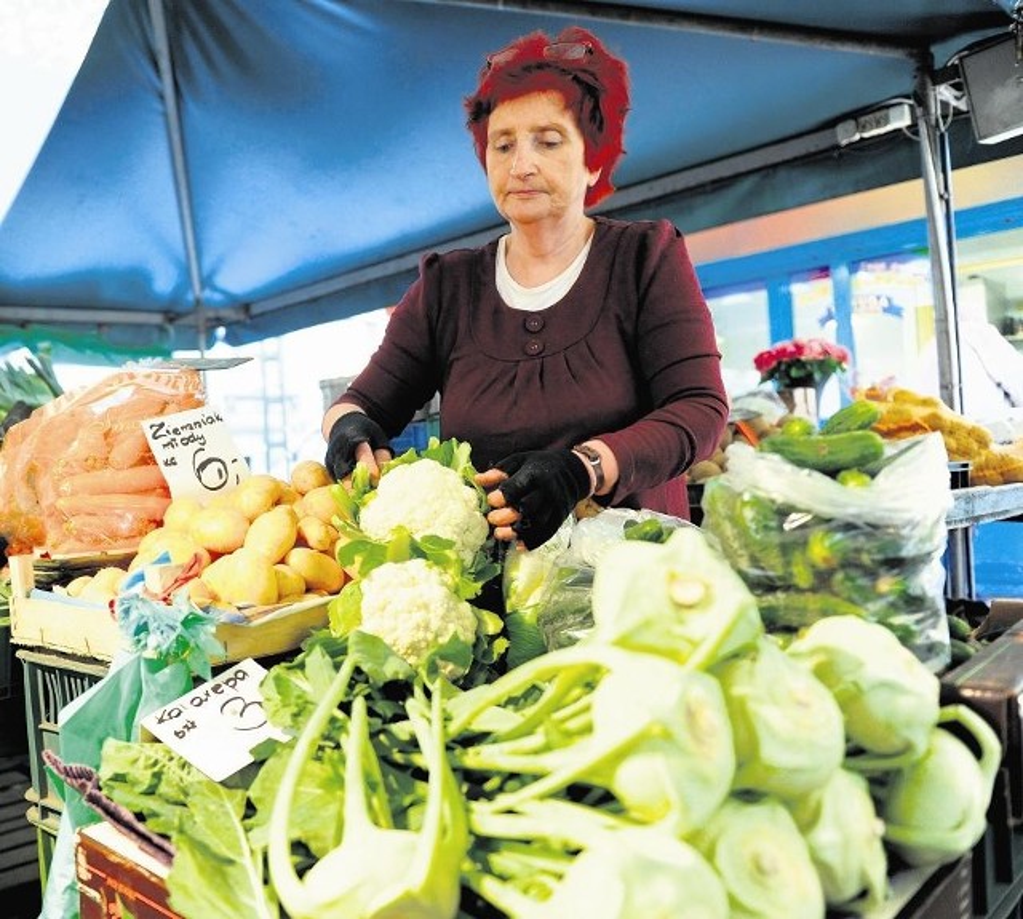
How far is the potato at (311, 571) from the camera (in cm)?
148.5
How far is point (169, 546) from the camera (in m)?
1.532
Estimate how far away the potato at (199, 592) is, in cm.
136.0
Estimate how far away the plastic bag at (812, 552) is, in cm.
92.7
